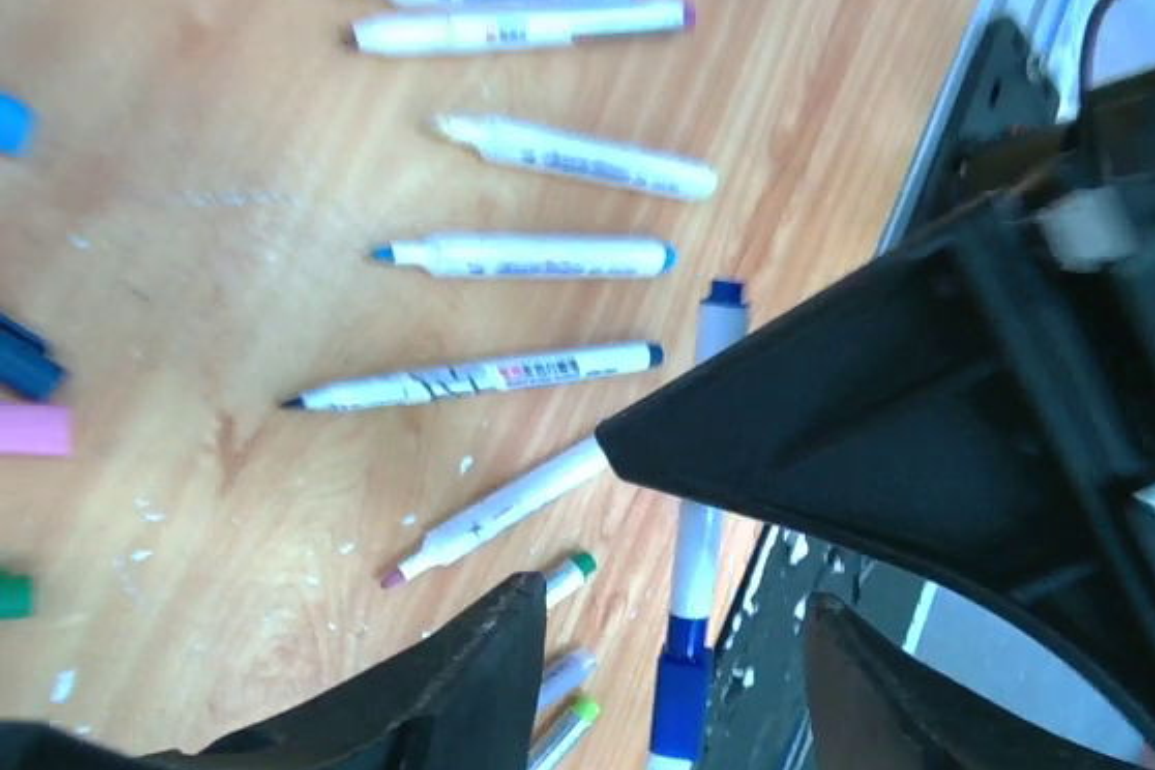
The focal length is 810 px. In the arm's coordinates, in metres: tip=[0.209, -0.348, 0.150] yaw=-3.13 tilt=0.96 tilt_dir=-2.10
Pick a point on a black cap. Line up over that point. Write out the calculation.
Black cap: at (30, 373)
Where the gripper would land: (417, 515)
Gap right in the image ≈ -0.099 m
Gap up in the image ≈ 0.041 m
Image right, in the arm's axes = (cos(yaw), sin(yaw)) = (cos(-3.13), sin(-3.13)) = (-1.000, -0.012)
Image up, in the arm's axes = (-sin(yaw), cos(yaw)) = (0.012, -1.000)
Move = gap right × image right + gap up × image up = -0.099 × (-1.000, -0.012) + 0.041 × (0.012, -1.000) = (0.099, -0.040) m
Target = tip + move = (0.209, -0.348) + (0.099, -0.040) = (0.308, -0.388) m
Distance to move = √(0.099² + (-0.040)²) = 0.107 m
Already lined up (within 0.02 m)? 0.107 ≥ 0.02, so no
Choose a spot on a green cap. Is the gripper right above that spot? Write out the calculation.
Green cap: at (15, 586)
Where the gripper would land: (417, 515)
Gap right in the image ≈ -0.104 m
Gap up in the image ≈ -0.011 m
Image right, in the arm's axes = (cos(yaw), sin(yaw)) = (cos(-3.13), sin(-3.13)) = (-1.000, -0.012)
Image up, in the arm's axes = (-sin(yaw), cos(yaw)) = (0.012, -1.000)
Move = gap right × image right + gap up × image up = -0.104 × (-1.000, -0.012) + (-0.011) × (0.012, -1.000) = (0.104, 0.012) m
Target = tip + move = (0.209, -0.348) + (0.104, 0.012) = (0.313, -0.336) m
Distance to move = √(0.104² + 0.012²) = 0.105 m
Lined up (within 0.02 m)? 0.105 ≥ 0.02, so no
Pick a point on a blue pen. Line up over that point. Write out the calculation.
Blue pen: at (725, 313)
Where the gripper would land: (417, 515)
Gap right in the image ≈ 0.013 m
Gap up in the image ≈ 0.053 m
Image right, in the arm's axes = (cos(yaw), sin(yaw)) = (cos(-3.13), sin(-3.13)) = (-1.000, -0.012)
Image up, in the arm's axes = (-sin(yaw), cos(yaw)) = (0.012, -1.000)
Move = gap right × image right + gap up × image up = 0.013 × (-1.000, -0.012) + 0.053 × (0.012, -1.000) = (-0.012, -0.053) m
Target = tip + move = (0.209, -0.348) + (-0.012, -0.053) = (0.197, -0.401) m
Distance to move = √((-0.012)² + (-0.053)²) = 0.054 m
Already lined up (within 0.02 m)? 0.054 ≥ 0.02, so no
